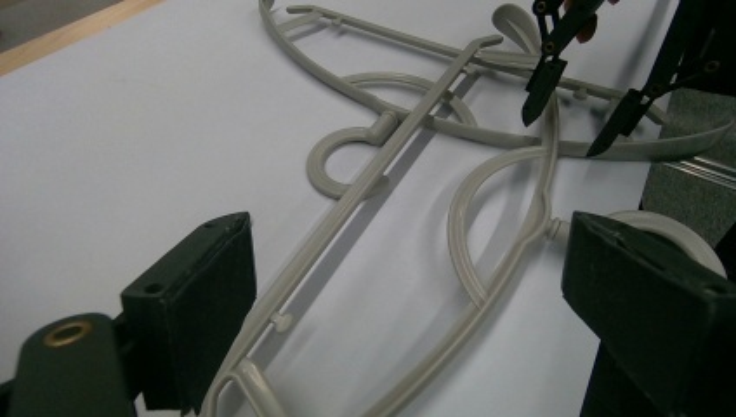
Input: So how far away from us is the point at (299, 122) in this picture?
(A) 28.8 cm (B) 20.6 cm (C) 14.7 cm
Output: A
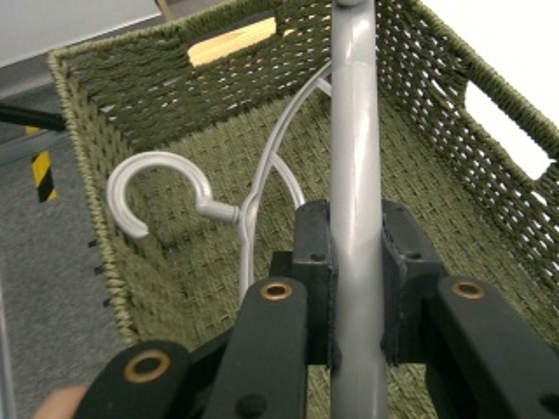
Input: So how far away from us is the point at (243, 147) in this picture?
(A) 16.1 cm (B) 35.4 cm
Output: B
